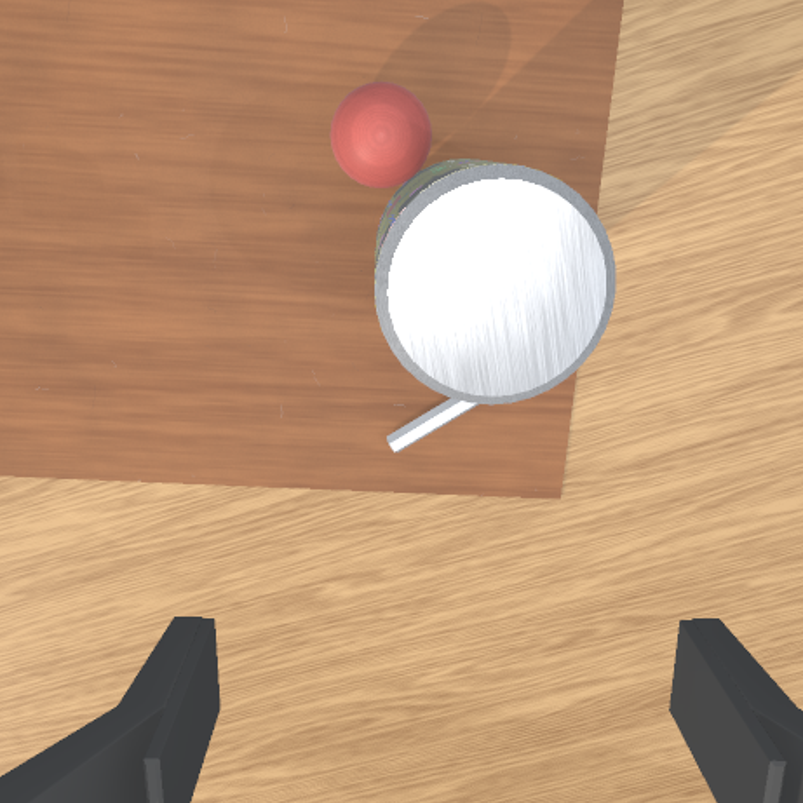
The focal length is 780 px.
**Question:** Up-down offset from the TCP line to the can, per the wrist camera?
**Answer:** 0.051 m up

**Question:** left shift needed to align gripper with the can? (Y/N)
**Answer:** N

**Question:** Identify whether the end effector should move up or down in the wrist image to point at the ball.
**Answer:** up

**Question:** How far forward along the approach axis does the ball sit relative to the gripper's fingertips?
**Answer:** approximately 0.185 m

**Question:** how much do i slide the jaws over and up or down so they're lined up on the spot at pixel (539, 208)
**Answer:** 0.034 m to the right; 0.072 m up

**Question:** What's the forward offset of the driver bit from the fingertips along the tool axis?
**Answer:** approximately 0.220 m

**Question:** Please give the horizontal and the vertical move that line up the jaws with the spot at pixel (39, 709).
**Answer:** 0.194 m to the left; 0.189 m down

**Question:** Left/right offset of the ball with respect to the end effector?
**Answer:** 0.013 m to the left

